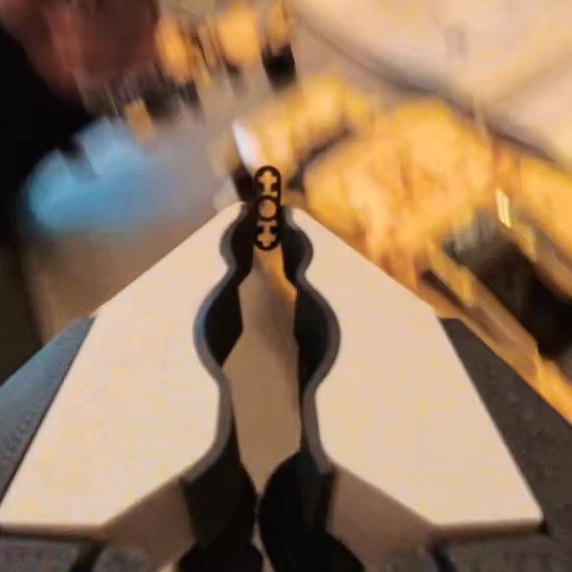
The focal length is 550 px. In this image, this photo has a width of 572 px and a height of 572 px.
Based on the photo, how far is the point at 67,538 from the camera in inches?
2.49

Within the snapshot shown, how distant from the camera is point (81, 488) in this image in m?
0.07

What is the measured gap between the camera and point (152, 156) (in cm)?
39.9

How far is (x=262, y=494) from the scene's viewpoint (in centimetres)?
23.6

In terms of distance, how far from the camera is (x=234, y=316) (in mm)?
106

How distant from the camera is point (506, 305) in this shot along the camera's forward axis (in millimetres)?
194

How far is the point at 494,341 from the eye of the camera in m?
0.18

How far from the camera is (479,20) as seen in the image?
1.150ft
